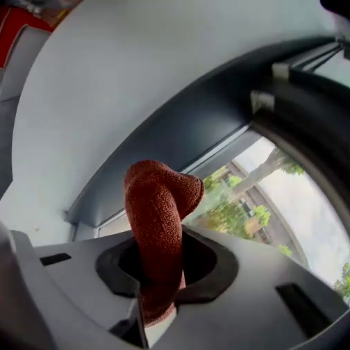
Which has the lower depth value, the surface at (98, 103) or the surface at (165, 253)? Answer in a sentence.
Of the surface at (165, 253) and the surface at (98, 103), the one nearer the lens is the surface at (165, 253).
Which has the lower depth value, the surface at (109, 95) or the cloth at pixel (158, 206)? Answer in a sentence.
Of the cloth at pixel (158, 206) and the surface at (109, 95), the one nearer the lens is the cloth at pixel (158, 206).
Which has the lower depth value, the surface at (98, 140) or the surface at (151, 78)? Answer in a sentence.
Of the surface at (151, 78) and the surface at (98, 140), the one nearer the lens is the surface at (151, 78).
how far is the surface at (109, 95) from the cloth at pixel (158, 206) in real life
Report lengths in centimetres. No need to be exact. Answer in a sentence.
In the real scene, the cloth at pixel (158, 206) and the surface at (109, 95) are separated by 20 cm, point to point.
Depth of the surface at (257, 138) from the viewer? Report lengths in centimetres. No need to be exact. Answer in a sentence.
The surface at (257, 138) appears at a camera distance of 18 cm.
